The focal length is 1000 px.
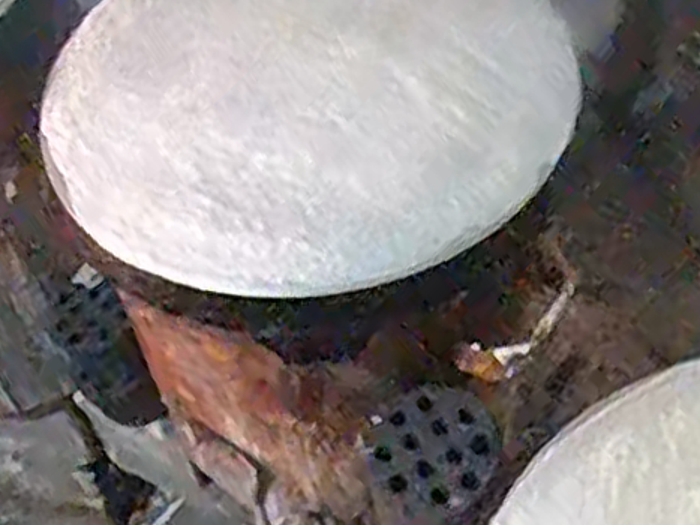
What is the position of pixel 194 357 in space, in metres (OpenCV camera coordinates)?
(-0.124, 0.075, 0.793)

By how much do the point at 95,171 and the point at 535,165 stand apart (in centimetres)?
30.2

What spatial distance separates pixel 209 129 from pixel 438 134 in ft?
0.516

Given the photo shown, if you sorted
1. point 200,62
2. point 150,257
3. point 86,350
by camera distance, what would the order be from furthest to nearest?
point 86,350 → point 200,62 → point 150,257

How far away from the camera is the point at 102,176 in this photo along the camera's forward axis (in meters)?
0.690

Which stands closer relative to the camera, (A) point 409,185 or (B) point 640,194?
(A) point 409,185

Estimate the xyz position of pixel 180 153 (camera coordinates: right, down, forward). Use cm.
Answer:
(-11.6, -7.4, 67.8)

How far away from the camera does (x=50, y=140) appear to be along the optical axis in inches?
28.15

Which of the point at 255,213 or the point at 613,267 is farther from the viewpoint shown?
the point at 613,267

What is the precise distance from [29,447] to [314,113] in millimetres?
812

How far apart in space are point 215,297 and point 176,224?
0.183 ft

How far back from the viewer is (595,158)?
4.735 feet

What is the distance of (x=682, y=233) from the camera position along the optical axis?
4.739 feet

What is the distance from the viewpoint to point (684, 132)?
1436mm

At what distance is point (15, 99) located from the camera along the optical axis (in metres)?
0.905

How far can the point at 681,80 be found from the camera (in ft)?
4.677

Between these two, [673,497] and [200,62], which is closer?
[673,497]

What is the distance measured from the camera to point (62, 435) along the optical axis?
130.3 centimetres

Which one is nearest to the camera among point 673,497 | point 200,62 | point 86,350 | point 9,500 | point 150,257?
point 673,497

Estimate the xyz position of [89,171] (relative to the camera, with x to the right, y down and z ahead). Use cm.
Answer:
(-18.2, -6.3, 69.4)

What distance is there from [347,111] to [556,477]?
0.298m

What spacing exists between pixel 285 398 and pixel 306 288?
160 mm

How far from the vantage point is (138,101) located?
70.9 cm
